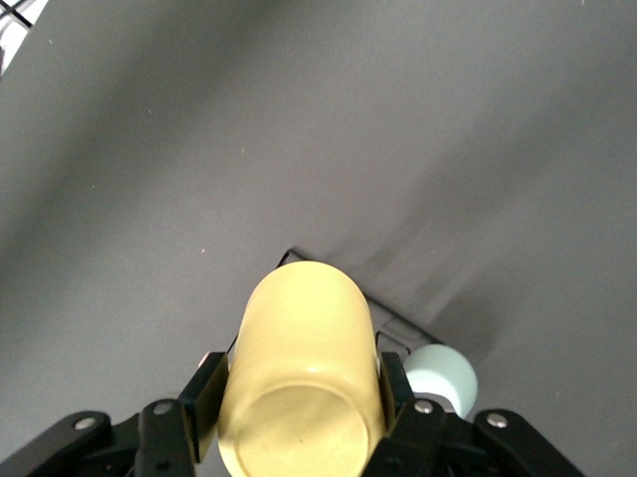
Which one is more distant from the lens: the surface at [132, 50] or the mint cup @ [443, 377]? the surface at [132, 50]
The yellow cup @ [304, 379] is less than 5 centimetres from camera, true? no
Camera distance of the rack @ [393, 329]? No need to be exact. 46 centimetres
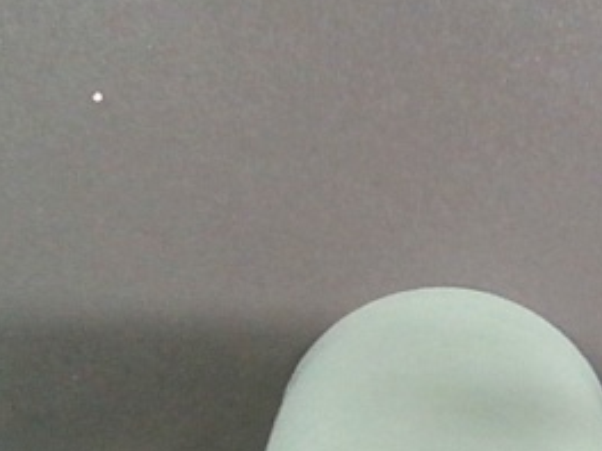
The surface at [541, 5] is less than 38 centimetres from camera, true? yes
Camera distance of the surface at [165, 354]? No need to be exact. 20 centimetres
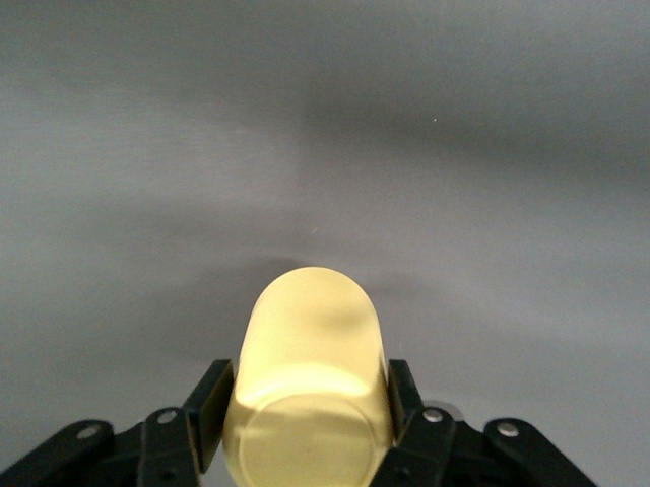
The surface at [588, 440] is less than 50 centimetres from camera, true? yes
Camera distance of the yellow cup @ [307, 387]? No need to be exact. 12 centimetres
